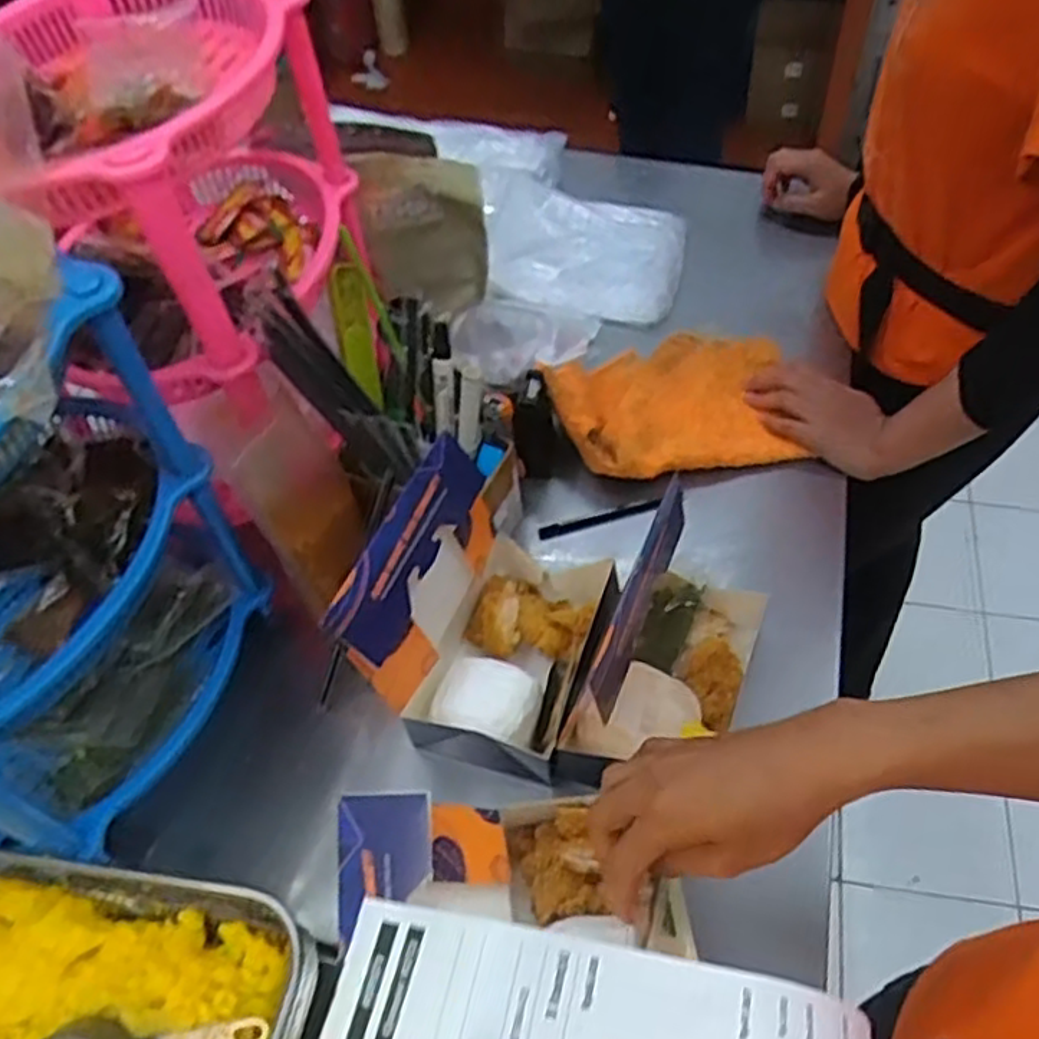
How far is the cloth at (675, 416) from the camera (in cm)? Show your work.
Edge pixels: (543, 381), (781, 354)
Actual size ≈ 23.3 cm
Size in pixels = √((781 - 543)² + (381 - 354)²) = 240 px
Focal length ≈ 860 px
Distance from the camera = focal length · actual size / size in pixels = 860 · 23.3 / 240 = 83.5 cm
